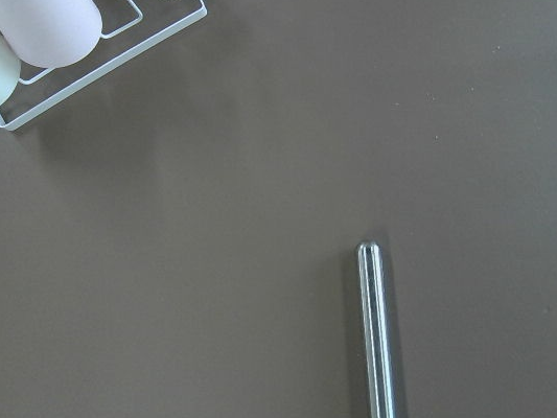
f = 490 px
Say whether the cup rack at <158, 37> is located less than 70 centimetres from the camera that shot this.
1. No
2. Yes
2

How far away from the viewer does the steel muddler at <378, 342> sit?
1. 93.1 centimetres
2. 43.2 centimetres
2

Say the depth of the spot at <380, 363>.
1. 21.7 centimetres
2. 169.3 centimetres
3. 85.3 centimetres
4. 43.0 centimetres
4

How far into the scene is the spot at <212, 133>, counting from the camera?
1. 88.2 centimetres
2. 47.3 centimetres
2

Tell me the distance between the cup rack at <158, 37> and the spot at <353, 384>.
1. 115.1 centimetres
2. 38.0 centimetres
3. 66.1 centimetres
2

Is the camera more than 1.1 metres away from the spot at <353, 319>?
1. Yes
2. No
2

